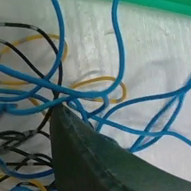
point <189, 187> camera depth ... 76 millimeters
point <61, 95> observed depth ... 178 millimeters
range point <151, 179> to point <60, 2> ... 109 millimeters
